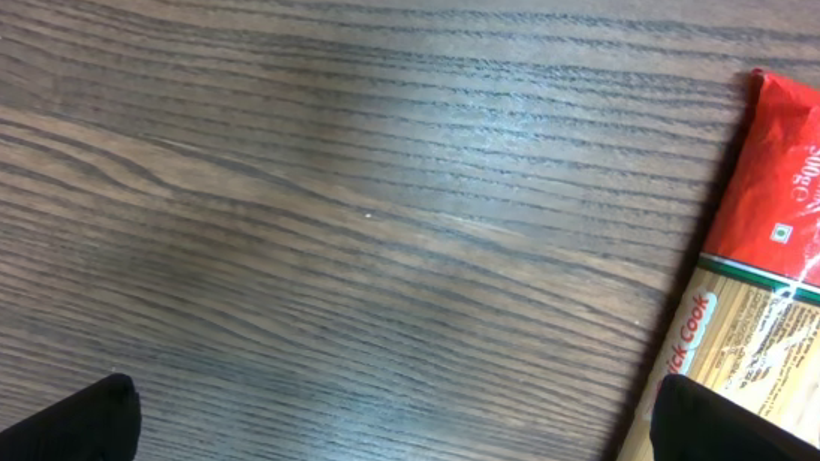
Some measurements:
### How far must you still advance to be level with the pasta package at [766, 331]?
Approx. 6.2 cm.

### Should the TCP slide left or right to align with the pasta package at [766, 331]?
From what I can see, right.

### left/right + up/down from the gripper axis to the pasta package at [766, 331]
Move the gripper 13.0 cm right and 3.1 cm down.

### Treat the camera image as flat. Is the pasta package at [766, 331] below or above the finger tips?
The pasta package at [766, 331] appears above the finger tips in the camera image.

